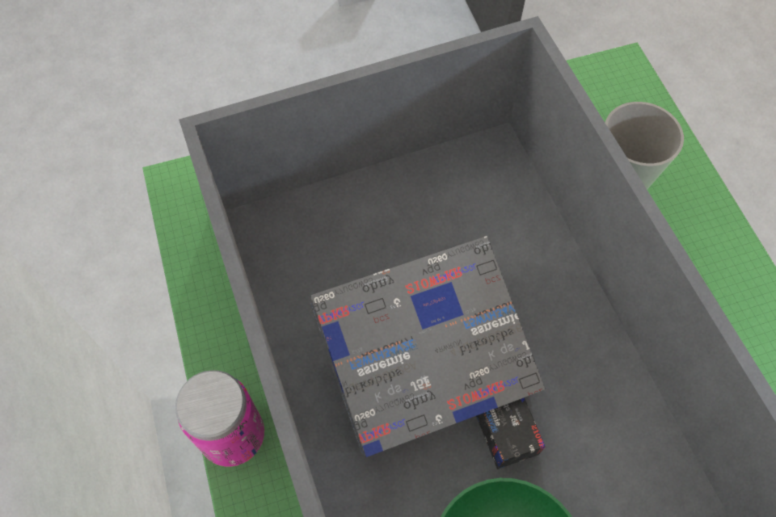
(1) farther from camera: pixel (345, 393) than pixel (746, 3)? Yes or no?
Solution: no
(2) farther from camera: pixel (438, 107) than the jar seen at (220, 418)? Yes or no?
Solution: yes
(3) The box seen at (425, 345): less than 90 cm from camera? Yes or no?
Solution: yes
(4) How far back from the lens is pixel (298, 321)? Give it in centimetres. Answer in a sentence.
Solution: Measured from the camera, pixel (298, 321) is 84.2 cm away.
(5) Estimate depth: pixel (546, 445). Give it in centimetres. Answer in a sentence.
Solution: From the viewpoint of this photo, pixel (546, 445) is 78.1 cm away.
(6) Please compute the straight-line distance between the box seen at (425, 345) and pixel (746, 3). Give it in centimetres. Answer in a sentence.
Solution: The box seen at (425, 345) and pixel (746, 3) are 193.1 cm apart.
